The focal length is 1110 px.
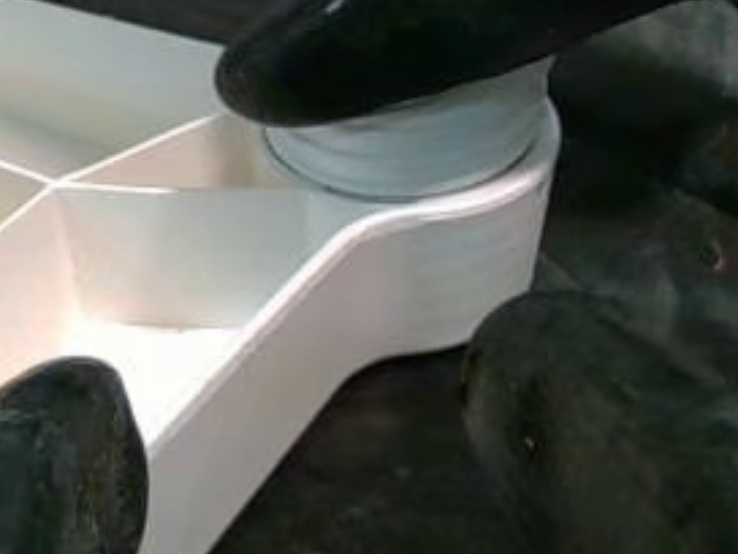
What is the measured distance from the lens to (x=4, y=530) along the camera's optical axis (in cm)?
6.7

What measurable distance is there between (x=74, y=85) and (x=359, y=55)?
10.7 centimetres

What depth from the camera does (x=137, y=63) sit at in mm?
225

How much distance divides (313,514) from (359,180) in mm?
57

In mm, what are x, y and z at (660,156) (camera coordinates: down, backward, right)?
(-27, -254, 63)

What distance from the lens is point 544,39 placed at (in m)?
0.156

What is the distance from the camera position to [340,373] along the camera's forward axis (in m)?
0.197

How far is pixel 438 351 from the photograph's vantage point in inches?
8.40

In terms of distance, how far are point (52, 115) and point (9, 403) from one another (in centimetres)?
17.9

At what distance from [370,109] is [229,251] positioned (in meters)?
0.040

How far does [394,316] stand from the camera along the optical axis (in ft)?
0.656

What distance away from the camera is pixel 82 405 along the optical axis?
0.086 metres

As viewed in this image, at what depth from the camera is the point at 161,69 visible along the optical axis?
223 mm

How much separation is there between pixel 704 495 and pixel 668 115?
0.663 ft

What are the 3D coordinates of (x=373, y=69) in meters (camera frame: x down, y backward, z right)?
(-0.029, -0.156, 0.000)

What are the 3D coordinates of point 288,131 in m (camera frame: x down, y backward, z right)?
(-0.024, -0.183, -0.014)

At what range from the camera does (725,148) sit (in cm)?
25.4
